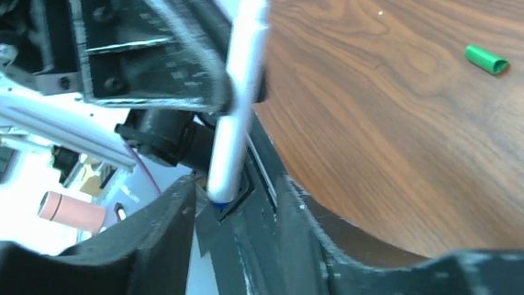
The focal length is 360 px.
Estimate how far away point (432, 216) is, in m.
0.264
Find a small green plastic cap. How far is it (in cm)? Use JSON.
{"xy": [492, 63], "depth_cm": 26.3}
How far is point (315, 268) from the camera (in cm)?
7.1
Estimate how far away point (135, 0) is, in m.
0.138
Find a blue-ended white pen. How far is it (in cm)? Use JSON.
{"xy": [250, 25], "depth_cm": 9.7}
